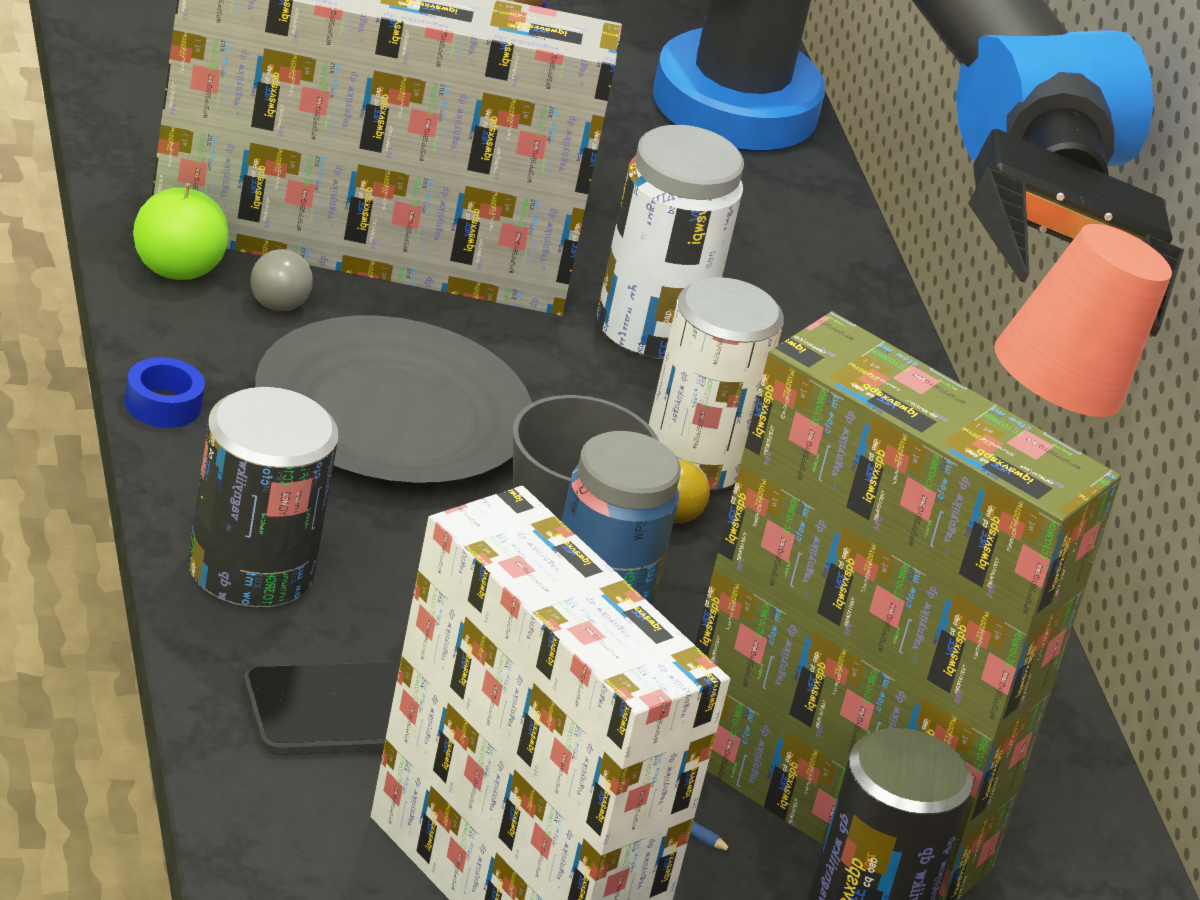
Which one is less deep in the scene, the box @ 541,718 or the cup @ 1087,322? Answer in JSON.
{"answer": "box"}
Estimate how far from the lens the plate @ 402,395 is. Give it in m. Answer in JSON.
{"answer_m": 2.35}
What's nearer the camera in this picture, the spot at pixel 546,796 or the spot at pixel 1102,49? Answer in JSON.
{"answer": "spot at pixel 546,796"}
